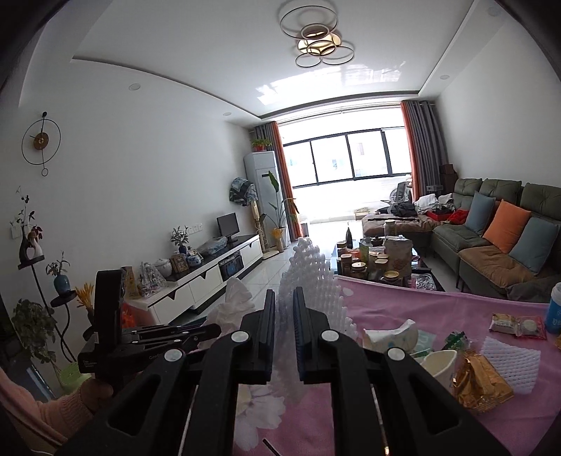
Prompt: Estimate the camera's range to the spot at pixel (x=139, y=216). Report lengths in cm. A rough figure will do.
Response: 172 centimetres.

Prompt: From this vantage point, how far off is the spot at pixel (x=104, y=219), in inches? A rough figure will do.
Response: The camera is 54 inches from the spot at pixel (x=104, y=219).

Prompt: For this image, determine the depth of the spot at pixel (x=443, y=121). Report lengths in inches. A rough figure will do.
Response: 96 inches, roughly.

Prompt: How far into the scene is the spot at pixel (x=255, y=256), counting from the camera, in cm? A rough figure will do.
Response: About 306 centimetres from the camera.

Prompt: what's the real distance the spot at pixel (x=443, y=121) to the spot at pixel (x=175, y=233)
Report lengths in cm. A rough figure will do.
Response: Just about 436 centimetres.

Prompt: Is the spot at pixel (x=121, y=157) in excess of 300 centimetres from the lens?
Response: Nope.

